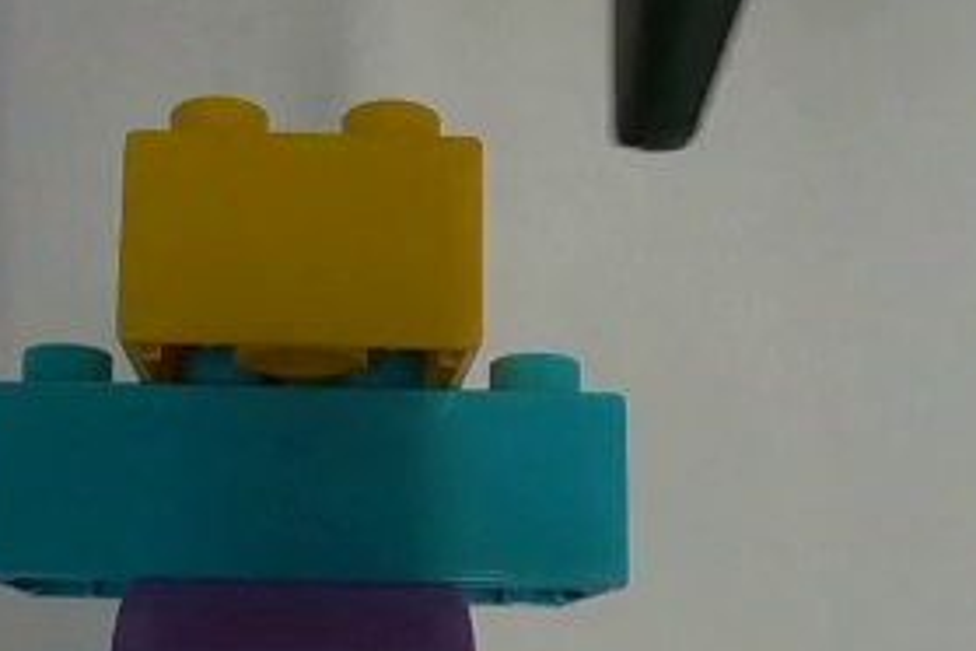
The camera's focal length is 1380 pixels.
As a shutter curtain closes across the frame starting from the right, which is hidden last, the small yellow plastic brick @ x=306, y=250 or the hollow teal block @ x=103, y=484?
The hollow teal block.
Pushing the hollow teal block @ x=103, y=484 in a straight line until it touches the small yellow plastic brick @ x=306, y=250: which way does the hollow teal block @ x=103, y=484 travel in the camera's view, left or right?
Right.
